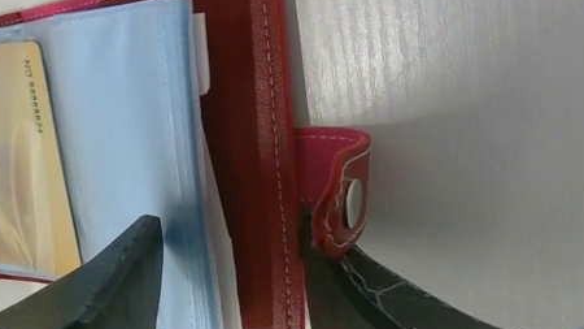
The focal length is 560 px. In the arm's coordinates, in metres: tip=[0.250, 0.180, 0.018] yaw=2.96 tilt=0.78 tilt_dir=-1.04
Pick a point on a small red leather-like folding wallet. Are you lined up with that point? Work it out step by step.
Small red leather-like folding wallet: pixel (291, 169)
Spot straight below the gripper: (234, 223)
Error right in the picture ≈ 0.015 m
Error up in the picture ≈ 0.018 m
Picture right, in the arm's axes = (cos(yaw), sin(yaw)) = (cos(2.96), sin(2.96)) = (-0.984, 0.181)
Picture up, in the arm's axes = (-sin(yaw), cos(yaw)) = (-0.181, -0.984)
Move = error right × picture right + error up × picture up = 0.015 × (-0.984, 0.181) + 0.018 × (-0.181, -0.984) = (-0.018, -0.015) m
New position = tip + move = (0.250, 0.180) + (-0.018, -0.015) = (0.232, 0.165) m
Distance to move = √((-0.018)² + (-0.015)²) = 0.023 m
Lined up (within 0.02 m)? 0.023 ≥ 0.02, so no
